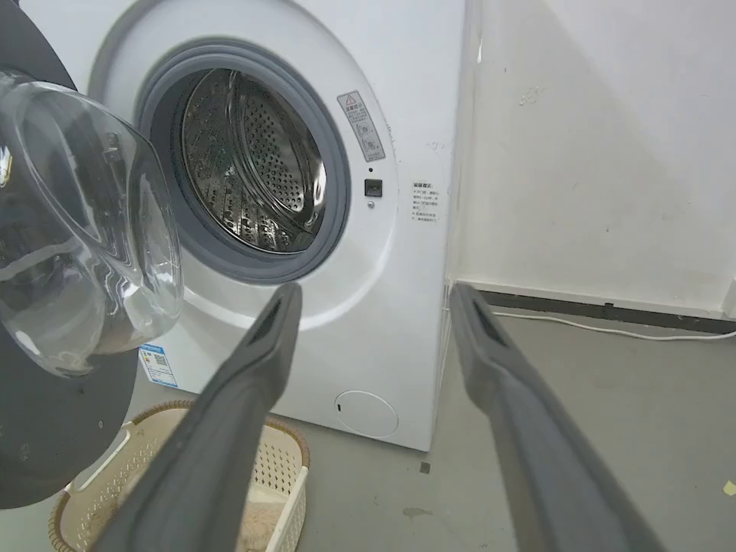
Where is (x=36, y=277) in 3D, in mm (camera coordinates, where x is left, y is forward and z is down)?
(257, 283, 1)

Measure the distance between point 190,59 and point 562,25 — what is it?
2.355 feet

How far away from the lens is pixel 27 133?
0.292 m

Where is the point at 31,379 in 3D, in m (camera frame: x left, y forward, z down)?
(0.258, 0.278, 0.079)

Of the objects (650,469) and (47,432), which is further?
(650,469)

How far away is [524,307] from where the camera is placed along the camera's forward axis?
105.6cm

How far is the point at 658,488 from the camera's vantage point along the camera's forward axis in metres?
0.606

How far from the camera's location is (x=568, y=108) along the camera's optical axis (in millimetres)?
809

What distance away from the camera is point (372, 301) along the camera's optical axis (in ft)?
1.745

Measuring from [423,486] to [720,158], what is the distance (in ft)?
2.953

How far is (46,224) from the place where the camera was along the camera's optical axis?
0.291m

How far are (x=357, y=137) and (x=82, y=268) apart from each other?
1.021 feet

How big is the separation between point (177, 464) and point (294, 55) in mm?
465

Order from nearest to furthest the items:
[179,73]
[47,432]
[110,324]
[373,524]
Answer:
[47,432]
[110,324]
[179,73]
[373,524]

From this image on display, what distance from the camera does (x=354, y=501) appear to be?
0.613 metres

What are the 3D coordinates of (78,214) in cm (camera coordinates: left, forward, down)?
(25.2, 32.0, -5.4)

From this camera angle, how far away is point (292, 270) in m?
0.573

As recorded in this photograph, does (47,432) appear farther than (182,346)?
No

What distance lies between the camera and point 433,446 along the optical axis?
27.44 inches

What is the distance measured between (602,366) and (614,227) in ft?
1.083

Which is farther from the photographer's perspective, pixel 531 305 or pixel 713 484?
pixel 531 305

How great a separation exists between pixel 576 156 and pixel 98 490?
1.081 metres

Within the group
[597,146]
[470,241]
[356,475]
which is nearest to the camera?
[356,475]
